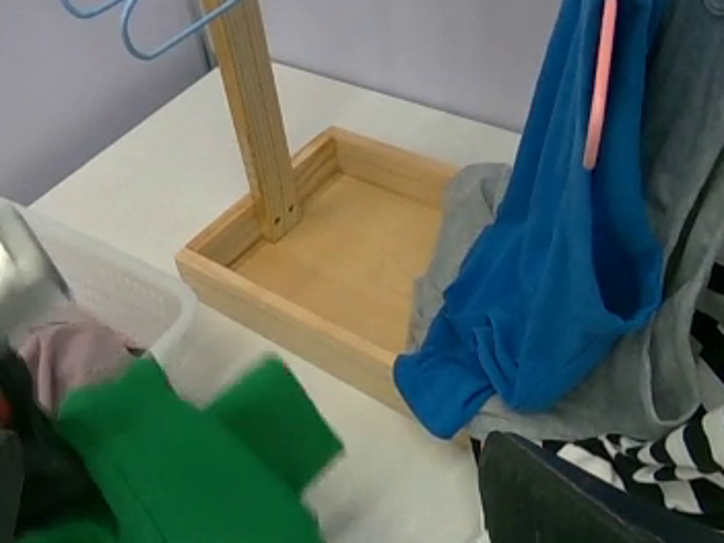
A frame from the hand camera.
Check which of pixel [407, 79] and pixel [178, 457] is farther from the camera.
=> pixel [407, 79]
Can you estimate how far pixel [240, 13] is from pixel [531, 345] (metres)?
=> about 0.357 m
Pixel [345, 380] — depth (metres)?
=> about 0.687 m
I need to know if pixel [531, 345] is closer than 0.4 m to the camera.
=> no
